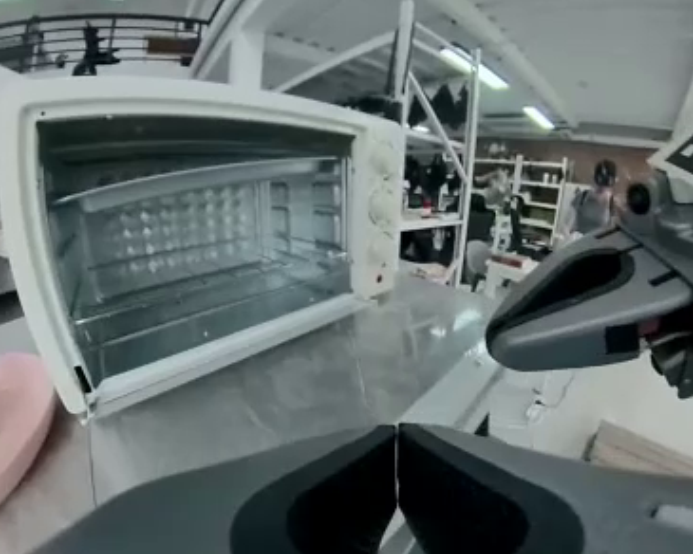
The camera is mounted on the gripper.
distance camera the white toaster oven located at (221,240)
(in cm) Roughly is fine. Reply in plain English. The distance between the lens and the white toaster oven located at (221,240) is 48 centimetres.
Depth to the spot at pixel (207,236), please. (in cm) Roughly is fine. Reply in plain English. In this image, the depth of the spot at pixel (207,236) is roughly 46 centimetres.
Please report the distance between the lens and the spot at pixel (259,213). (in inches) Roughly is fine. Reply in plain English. In this image, the depth of the spot at pixel (259,213) is roughly 20 inches.
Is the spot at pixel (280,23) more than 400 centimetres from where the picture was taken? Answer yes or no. No.
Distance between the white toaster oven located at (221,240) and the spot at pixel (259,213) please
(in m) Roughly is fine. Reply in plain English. The straight-line distance between the white toaster oven located at (221,240) and the spot at pixel (259,213) is 0.08 metres.
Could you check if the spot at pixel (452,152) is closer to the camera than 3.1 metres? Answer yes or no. Yes.
